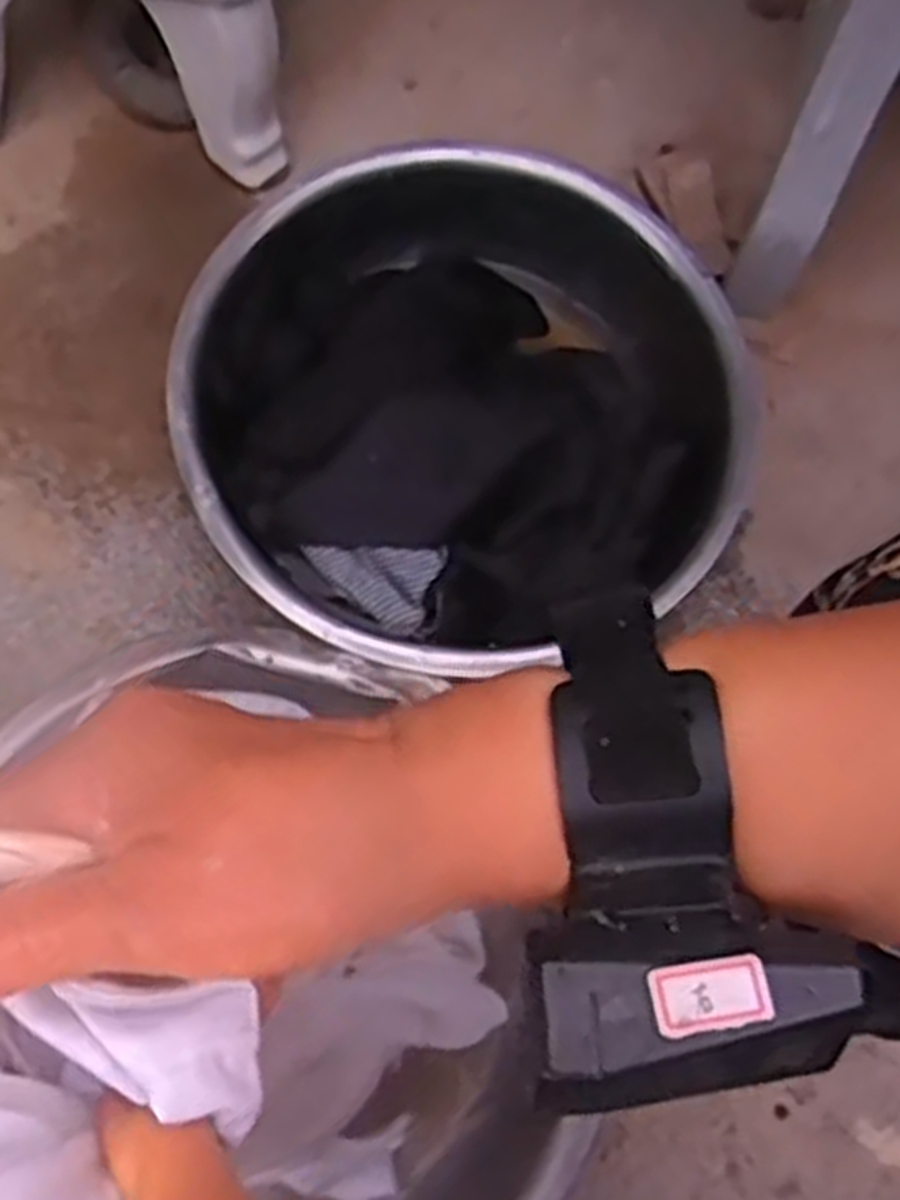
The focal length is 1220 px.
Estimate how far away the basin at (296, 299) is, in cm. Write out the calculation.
Opposite edges: (164, 409), (756, 409)
Physical size ≈ 36.2 cm
Apparent size = 756 - 164 = 592 px
Distance from the camera = focal length · physical size / apparent size = 1220 · 36.2 / 592 = 74.6 cm
